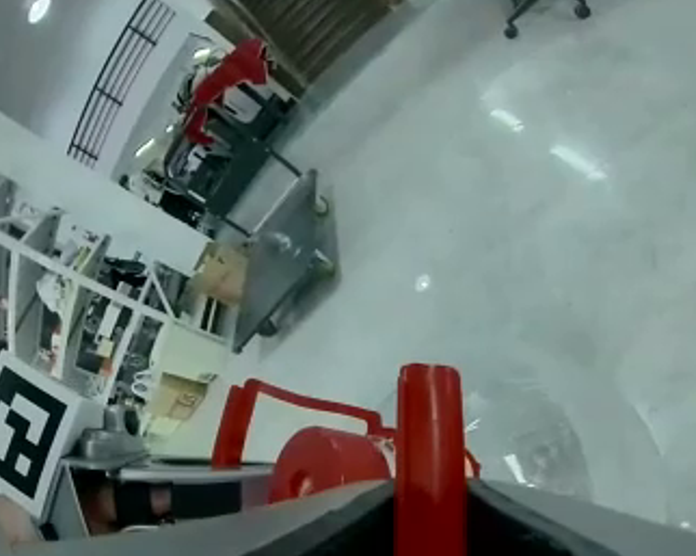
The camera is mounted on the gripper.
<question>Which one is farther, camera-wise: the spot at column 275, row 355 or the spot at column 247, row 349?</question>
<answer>The spot at column 247, row 349.</answer>
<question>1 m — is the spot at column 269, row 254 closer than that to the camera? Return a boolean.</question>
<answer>False</answer>
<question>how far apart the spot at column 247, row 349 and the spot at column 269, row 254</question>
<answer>Roughly 0.56 m.</answer>
